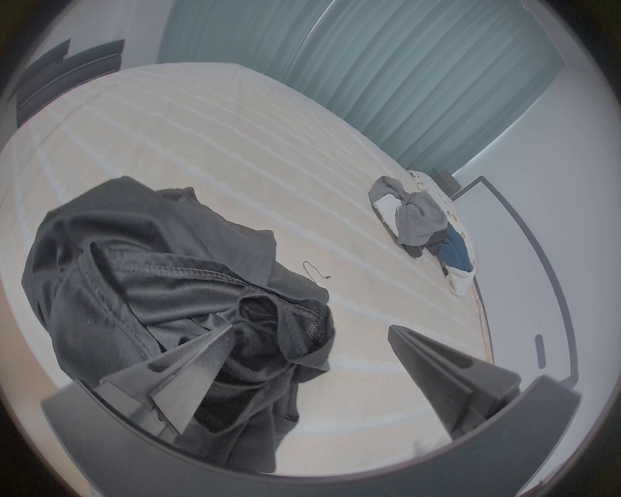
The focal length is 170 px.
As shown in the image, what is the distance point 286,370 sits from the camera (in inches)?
4.95

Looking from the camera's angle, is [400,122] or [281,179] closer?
[281,179]

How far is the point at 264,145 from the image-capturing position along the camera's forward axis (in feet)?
1.01

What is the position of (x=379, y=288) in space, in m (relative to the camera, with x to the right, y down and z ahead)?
(0.119, 0.067, 0.272)

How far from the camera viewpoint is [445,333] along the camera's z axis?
1.072 ft

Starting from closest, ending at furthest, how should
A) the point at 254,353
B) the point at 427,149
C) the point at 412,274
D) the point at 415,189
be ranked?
the point at 254,353
the point at 412,274
the point at 415,189
the point at 427,149

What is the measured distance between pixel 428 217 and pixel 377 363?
352 millimetres

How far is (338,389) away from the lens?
0.511ft

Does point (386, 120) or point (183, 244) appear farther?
point (386, 120)

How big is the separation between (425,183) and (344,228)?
1.03 meters

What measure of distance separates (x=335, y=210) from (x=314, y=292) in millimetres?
187

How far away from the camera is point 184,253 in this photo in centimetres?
11.9

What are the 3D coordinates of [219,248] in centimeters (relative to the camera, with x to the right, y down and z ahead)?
(-8.4, -0.1, 14.4)

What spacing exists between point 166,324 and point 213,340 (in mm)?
70

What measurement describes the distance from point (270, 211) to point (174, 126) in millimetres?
260

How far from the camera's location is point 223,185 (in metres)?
0.21

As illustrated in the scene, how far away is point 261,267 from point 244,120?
384 millimetres

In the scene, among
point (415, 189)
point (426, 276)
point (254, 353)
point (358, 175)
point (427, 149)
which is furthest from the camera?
point (427, 149)

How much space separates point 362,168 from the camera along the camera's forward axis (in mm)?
531

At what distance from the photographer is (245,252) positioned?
0.503ft

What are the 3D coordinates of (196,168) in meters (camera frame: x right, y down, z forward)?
(-0.163, -0.116, 0.199)

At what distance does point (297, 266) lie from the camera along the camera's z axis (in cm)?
21.1
